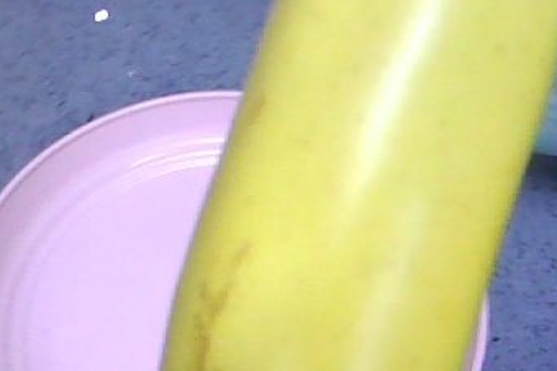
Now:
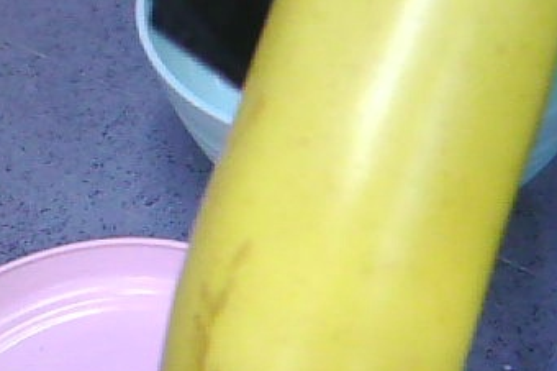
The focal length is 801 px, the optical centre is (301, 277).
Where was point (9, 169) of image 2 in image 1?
[176, 8]
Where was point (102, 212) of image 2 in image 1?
hidden
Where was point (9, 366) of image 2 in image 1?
[158, 190]
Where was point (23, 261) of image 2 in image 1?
[191, 96]
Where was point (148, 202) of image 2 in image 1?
hidden
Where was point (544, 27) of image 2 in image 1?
moved
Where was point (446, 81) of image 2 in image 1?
moved
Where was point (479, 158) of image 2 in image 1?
moved
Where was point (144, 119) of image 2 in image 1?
out of view
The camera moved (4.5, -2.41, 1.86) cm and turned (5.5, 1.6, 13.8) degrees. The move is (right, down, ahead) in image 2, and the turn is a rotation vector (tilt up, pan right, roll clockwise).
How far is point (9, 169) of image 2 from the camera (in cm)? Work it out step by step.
Match in image 1: (176, 8)
Lens distortion: small
Without the rotation = (176, 8) rotated by (-5.5, -1.6, -13.8) degrees = (106, 128)
Parallax in x = 106 − 9 = 97 px
Pixels from centre = 106 − 301 = -195 px
Depth = (focal length × move right − pixels from centre × move ahead) / parallax = (801 × 4.5 − (-195) × 1.86) / 97 = (3604.5 − (-362.7)) / 97 = 3967.2 / 97 = 40.9 cm
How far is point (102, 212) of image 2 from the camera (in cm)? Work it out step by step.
Match in image 1: hidden, so can't triangulate
Estimated depth ≈ 39.1 cm
